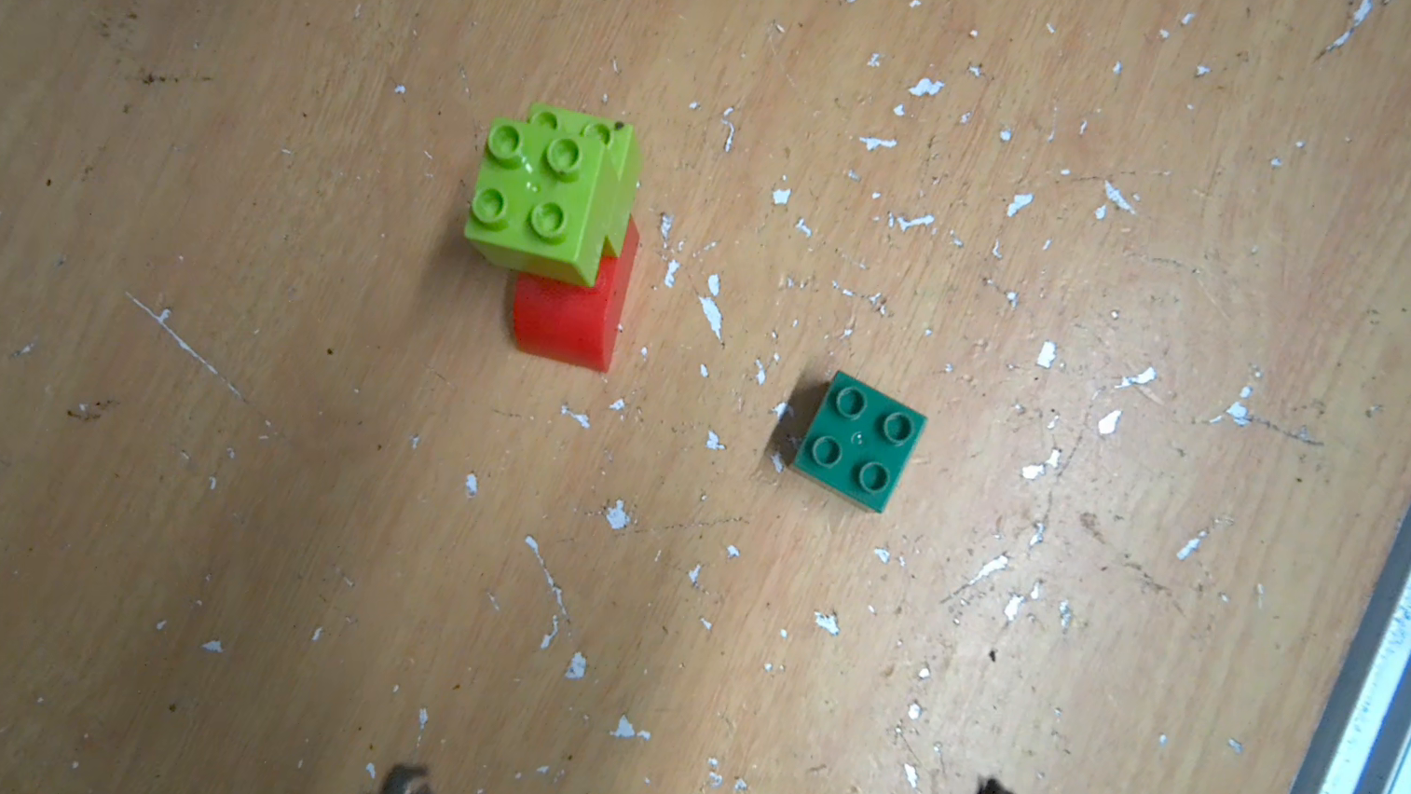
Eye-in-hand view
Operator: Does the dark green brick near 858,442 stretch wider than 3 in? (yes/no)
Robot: no
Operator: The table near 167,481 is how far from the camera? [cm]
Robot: Approximately 22.6 cm.
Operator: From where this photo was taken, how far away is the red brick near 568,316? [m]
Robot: 0.202 m or so.
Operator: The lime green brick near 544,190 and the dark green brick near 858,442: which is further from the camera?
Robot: The dark green brick is the more distant one.
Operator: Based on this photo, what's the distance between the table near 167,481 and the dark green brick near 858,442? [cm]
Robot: Roughly 24.4 cm.
